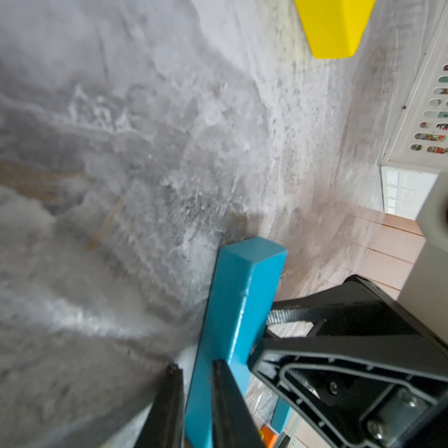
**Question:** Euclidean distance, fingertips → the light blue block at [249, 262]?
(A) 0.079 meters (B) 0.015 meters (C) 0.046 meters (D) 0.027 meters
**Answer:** (C)

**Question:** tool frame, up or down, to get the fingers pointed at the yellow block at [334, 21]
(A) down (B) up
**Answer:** (B)

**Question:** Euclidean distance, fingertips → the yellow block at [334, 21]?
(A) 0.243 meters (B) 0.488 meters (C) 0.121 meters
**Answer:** (C)

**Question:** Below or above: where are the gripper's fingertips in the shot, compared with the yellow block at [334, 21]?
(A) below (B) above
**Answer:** (A)

